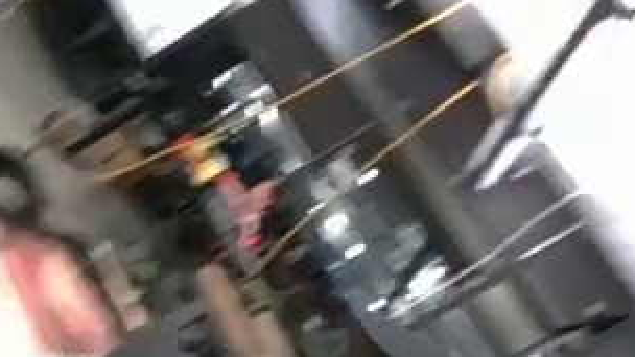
* **depth to the spot at pixel (623, 157):** 4.29 meters
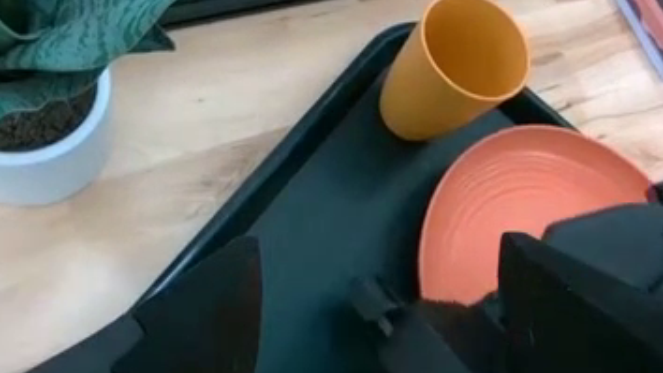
* **depth to the spot at pixel (512, 167):** 0.46 meters
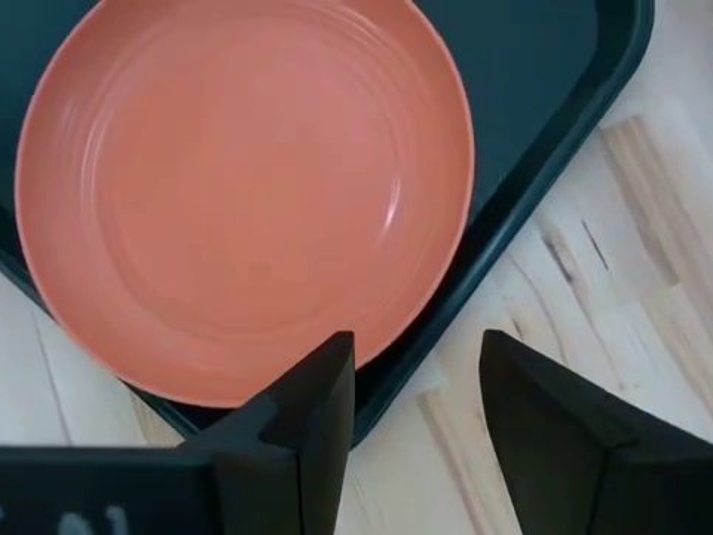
* **depth to the spot at pixel (176, 357):** 0.27 meters
